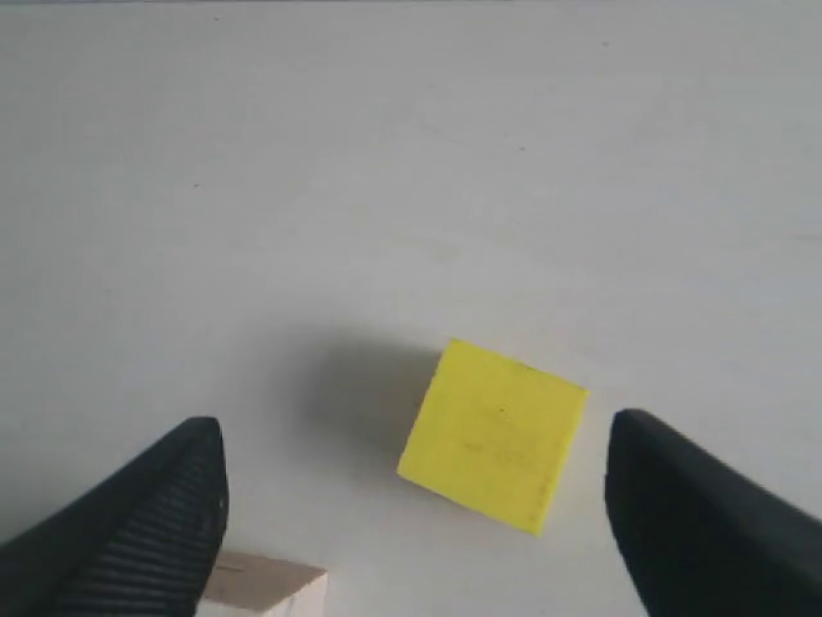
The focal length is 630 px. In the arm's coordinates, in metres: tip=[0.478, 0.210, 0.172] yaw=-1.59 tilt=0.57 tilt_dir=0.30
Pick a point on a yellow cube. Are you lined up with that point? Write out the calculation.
Yellow cube: at (489, 442)
Where the gripper would land: (472, 430)
Error right in the picture: about 0.007 m
Error up in the picture: about -0.005 m
Picture right, in the arm's axes = (cos(yaw), sin(yaw)) = (cos(-1.59), sin(-1.59)) = (-0.019, -1.000)
Picture up, in the arm's axes = (-sin(yaw), cos(yaw)) = (1.000, -0.019)
Move = error right * picture right + error up * picture up = 0.007 * (-0.019, -1.000) + (-0.005) * (1.000, -0.019) = (-0.005, -0.007) m
Target = tip + move = (0.478, 0.210) + (-0.005, -0.007) = (0.473, 0.203) m
Distance to move = sqrt((-0.005)^2 + (-0.007)^2) = 0.009 m
Lined up (within 0.02 m)? 0.009 < 0.02, so yes
